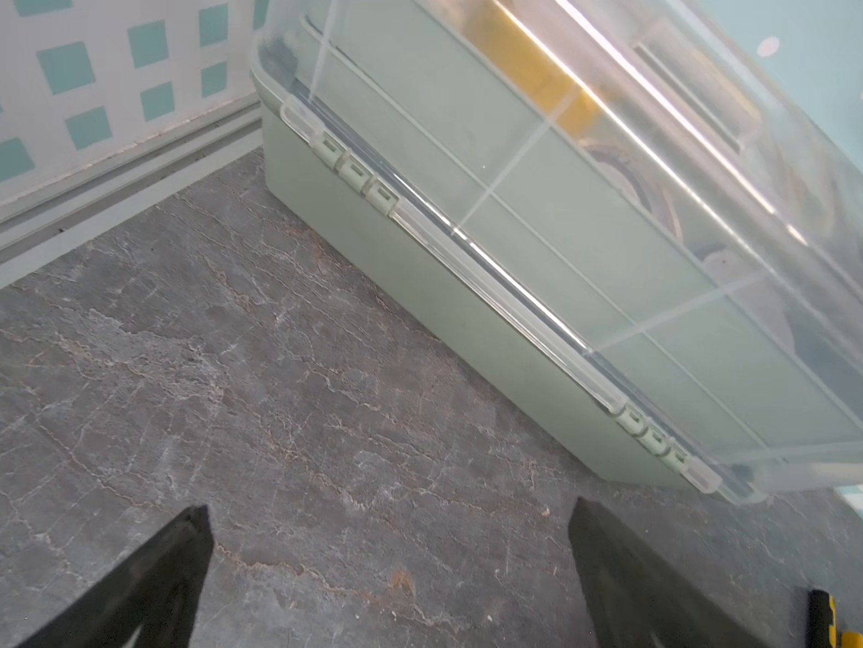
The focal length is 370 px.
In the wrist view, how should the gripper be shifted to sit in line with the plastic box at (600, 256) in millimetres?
104 right, then 32 up
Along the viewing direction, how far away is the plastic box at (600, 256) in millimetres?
181
